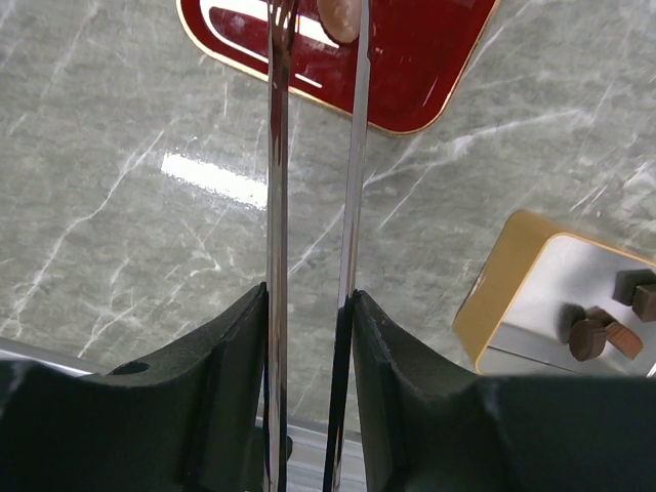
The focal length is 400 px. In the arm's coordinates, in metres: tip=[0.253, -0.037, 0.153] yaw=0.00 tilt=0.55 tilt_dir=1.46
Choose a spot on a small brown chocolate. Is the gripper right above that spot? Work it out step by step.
Small brown chocolate: pixel (588, 335)
Going straight down, the gripper lands at: (306, 205)
Offset right in the picture ≈ 0.218 m
Offset up in the picture ≈ -0.099 m
Picture right, in the arm's axes = (cos(yaw), sin(yaw)) = (cos(0.00), sin(0.00)) = (1.000, 0.000)
Picture up, in the arm's axes = (-sin(yaw), cos(yaw)) = (0.000, 1.000)
Move = offset right × picture right + offset up × picture up = 0.218 × (1.000, 0.000) + (-0.099) × (0.000, 1.000) = (0.218, -0.099) m
Goal = tip + move = (0.253, -0.037) + (0.218, -0.099) = (0.471, -0.136) m
Length of the move = √(0.218² + (-0.099)²) = 0.239 m
Lined up (within 0.02 m)? 0.239 ≥ 0.02, so no
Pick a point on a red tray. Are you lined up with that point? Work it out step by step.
Red tray: pixel (424, 40)
Going straight down, the gripper lands at: (306, 205)
Offset right in the picture ≈ 0.074 m
Offset up in the picture ≈ 0.106 m
Picture right, in the arm's axes = (cos(yaw), sin(yaw)) = (cos(0.00), sin(0.00)) = (1.000, 0.000)
Picture up, in the arm's axes = (-sin(yaw), cos(yaw)) = (0.000, 1.000)
Move = offset right × picture right + offset up × picture up = 0.074 × (1.000, 0.000) + 0.106 × (0.000, 1.000) = (0.074, 0.106) m
Goal = tip + move = (0.253, -0.037) + (0.074, 0.106) = (0.327, 0.069) m
Length of the move = √(0.074² + 0.106²) = 0.129 m
Lined up (within 0.02 m)? 0.129 ≥ 0.02, so no
